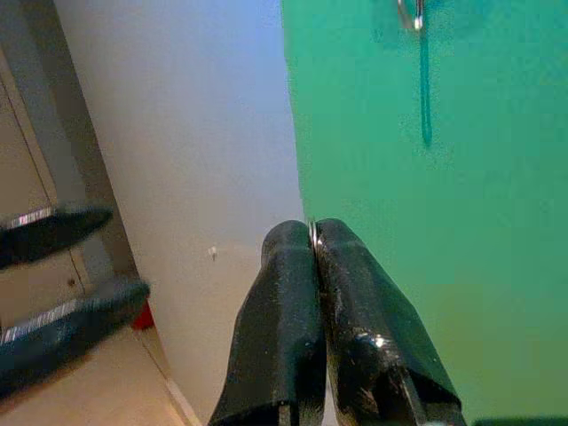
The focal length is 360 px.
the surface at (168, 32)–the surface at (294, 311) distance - 14.6 in.
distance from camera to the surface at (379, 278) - 2.8 in.
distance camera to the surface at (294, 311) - 2.5 in.
